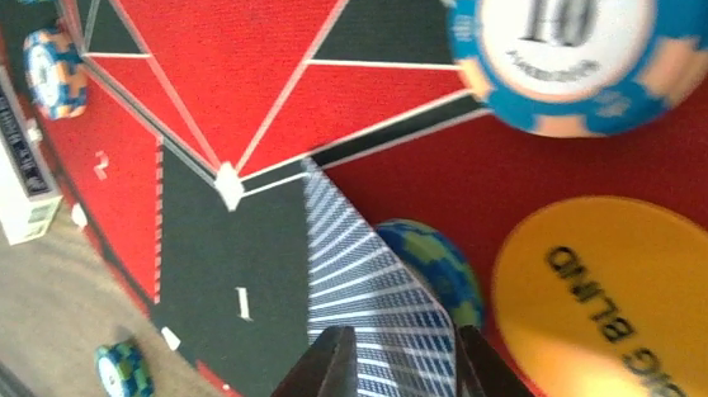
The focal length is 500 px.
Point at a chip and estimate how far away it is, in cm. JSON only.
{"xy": [577, 14], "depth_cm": 7.7}
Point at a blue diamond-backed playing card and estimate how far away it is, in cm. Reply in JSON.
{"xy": [363, 289], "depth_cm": 12.4}
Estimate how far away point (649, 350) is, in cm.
9.0
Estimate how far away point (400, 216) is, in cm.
12.4
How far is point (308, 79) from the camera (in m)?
0.133
